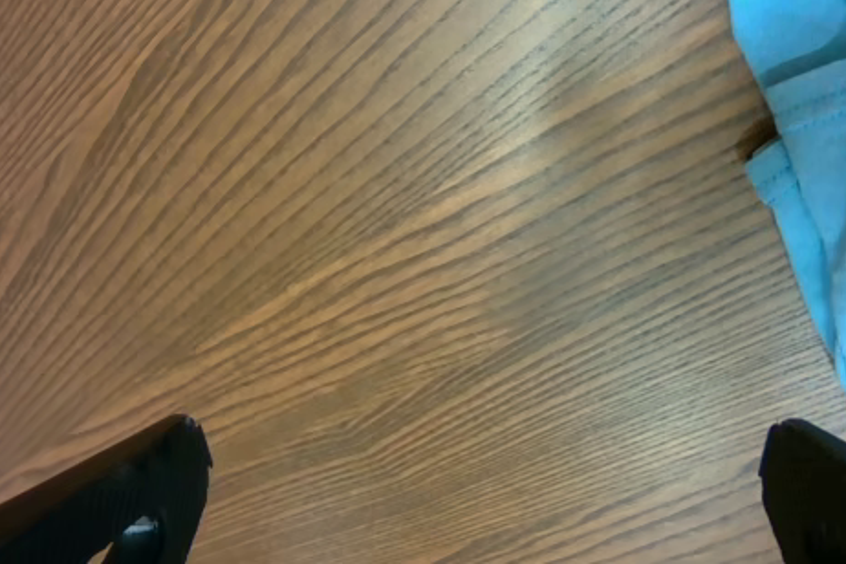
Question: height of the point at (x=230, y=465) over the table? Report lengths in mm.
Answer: Approximately 0 mm

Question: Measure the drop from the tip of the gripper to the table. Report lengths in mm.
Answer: Approximately 146 mm

